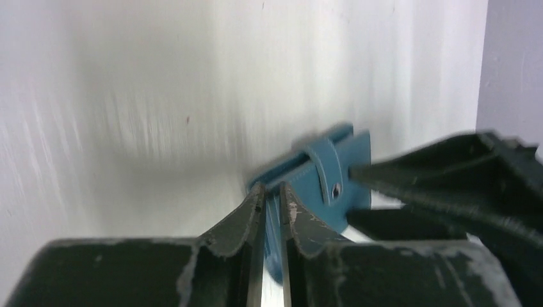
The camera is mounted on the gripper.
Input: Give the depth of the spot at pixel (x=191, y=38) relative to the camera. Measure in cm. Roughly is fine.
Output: Around 13cm.
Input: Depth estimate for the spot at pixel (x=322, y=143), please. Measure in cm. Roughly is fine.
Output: The camera is 18cm from the spot at pixel (x=322, y=143).
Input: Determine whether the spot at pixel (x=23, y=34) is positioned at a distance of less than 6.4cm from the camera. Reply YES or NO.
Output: NO
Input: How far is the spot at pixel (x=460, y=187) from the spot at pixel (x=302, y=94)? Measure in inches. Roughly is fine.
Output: I get 4in.
